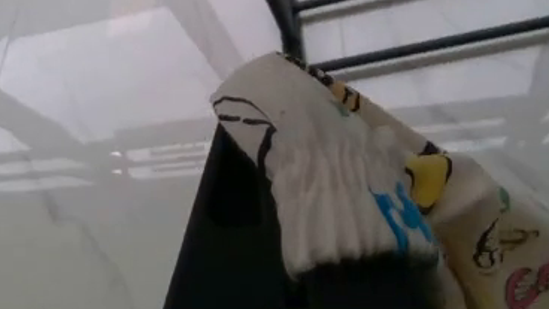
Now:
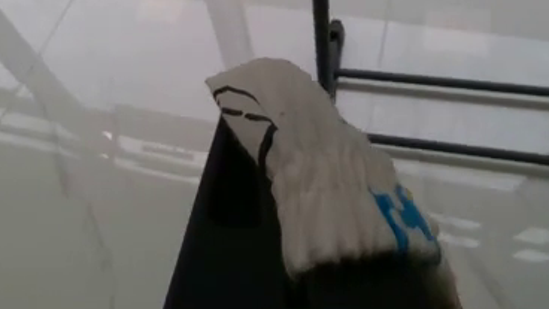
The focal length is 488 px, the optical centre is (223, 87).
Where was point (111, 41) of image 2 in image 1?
[62, 54]
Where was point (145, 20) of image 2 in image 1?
[90, 22]
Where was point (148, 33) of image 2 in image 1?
[97, 34]
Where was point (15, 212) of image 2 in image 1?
[12, 257]
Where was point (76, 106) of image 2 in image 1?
[45, 130]
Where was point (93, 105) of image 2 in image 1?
[61, 123]
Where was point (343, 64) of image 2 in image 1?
out of view
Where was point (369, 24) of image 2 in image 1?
out of view
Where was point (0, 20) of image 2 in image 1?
out of view
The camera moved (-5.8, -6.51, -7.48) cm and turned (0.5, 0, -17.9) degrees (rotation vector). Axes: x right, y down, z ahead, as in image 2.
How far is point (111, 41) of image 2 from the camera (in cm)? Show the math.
In image 1: (62, 54)
Lens distortion: small
Without the rotation = (62, 54) rotated by (-0.5, 0, 17.9) degrees = (79, 10)
Disparity in x = 79 - 111 = -32 px
Pixels from centre = 79 - 223 = -144 px
Depth = (focal length × move right - pixels from centre × move ahead) / disparity = (488 × (-5.8) - (-144) × (-7.48)) / (-32) = (-2830.4 - 1077.12) / (-32) = -3907.52 / (-32) = 122.1 cm
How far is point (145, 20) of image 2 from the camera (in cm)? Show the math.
In image 1: (90, 22)
Lens distortion: small
Without the rotation = (90, 22) rotated by (-0.5, 0, 17.9) degrees = (116, -11)
Disparity in y = -11 - 20 = -31 px
Pixels from centre = -11 - 87 = -98 px
Depth = (focal length × move down - pixels from centre × move ahead) / disparity = (488 × (-6.51) - (-98) × (-7.48)) / (-31) = (-3176.88 - 733.04) / (-31) = -3909.92 / (-31) = 126.1 cm
